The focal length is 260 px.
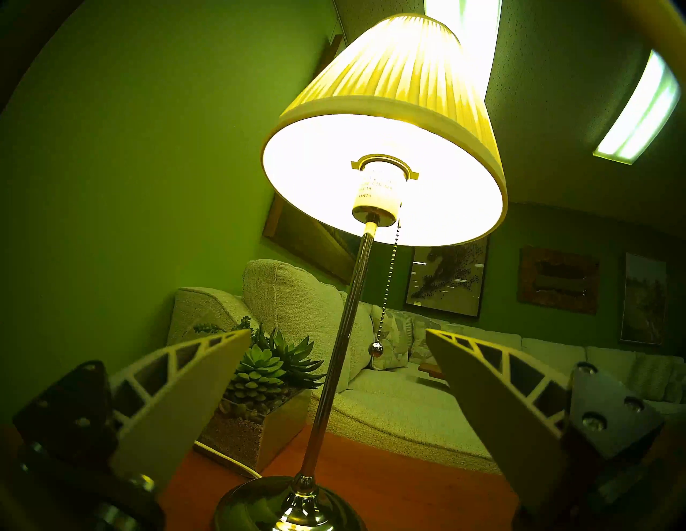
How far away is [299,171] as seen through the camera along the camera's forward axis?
0.266m

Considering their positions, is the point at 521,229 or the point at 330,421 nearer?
the point at 330,421

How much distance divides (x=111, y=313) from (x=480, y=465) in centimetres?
84.2

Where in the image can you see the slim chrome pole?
[344, 333]

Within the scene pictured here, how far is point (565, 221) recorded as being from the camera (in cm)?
253.4

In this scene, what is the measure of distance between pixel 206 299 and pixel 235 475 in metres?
0.457

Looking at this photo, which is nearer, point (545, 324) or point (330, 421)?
point (330, 421)

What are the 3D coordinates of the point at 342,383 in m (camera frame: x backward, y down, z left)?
(-1.039, 0.489, -0.015)

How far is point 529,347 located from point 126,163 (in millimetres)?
2948

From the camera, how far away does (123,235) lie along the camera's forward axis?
552 millimetres

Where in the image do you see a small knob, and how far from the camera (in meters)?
[376, 348], 0.231 meters

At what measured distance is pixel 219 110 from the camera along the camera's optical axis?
752 mm

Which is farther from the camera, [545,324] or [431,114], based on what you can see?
[545,324]

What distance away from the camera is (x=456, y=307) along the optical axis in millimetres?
2668

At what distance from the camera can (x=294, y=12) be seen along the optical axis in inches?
38.02

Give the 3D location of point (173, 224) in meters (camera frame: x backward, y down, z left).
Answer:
(-0.678, -0.107, 0.452)

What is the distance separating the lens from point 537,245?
2.573 meters

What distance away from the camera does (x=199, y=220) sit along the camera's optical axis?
2.475ft

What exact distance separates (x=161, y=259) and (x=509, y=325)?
2937 millimetres
